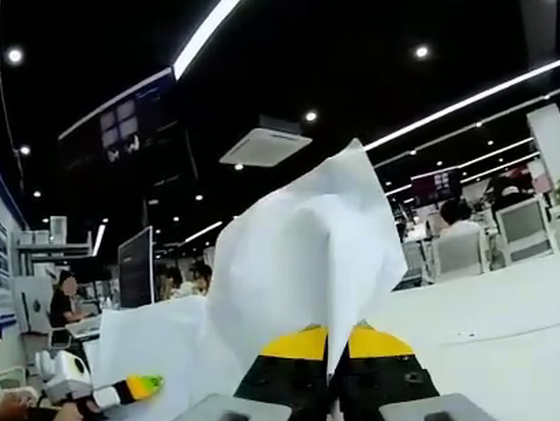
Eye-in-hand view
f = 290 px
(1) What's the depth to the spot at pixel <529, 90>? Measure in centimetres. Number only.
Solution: 329
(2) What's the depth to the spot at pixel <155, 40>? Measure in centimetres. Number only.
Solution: 203
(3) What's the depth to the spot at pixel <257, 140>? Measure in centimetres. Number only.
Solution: 340
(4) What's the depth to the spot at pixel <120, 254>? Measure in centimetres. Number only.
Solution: 93
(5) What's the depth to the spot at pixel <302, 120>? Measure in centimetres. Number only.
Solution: 386
